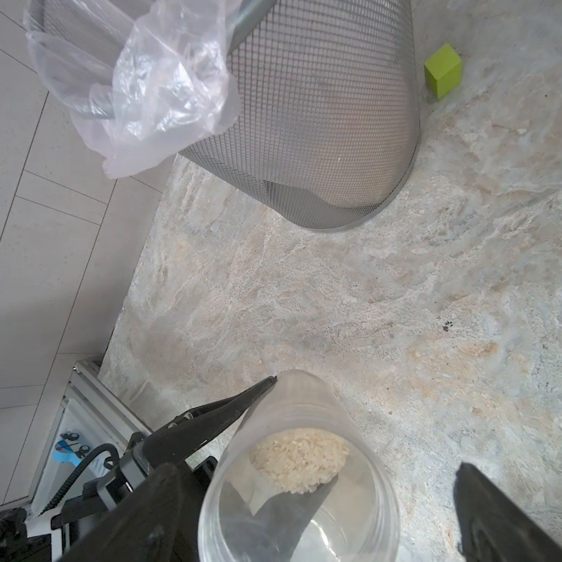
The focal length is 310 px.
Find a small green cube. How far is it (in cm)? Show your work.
Pixel: (442, 65)
Edges: (431, 56), (456, 87)
Span in the image = sqrt((456 - 431)^2 + (87 - 56)^2) = 40 px
True span: about 4.3 cm
Depth = focal length * true span / span in the image = 310 * 4.3 / 40 = 33.3 cm
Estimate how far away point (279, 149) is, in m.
0.231
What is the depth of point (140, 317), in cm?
57.0
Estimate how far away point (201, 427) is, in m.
0.193
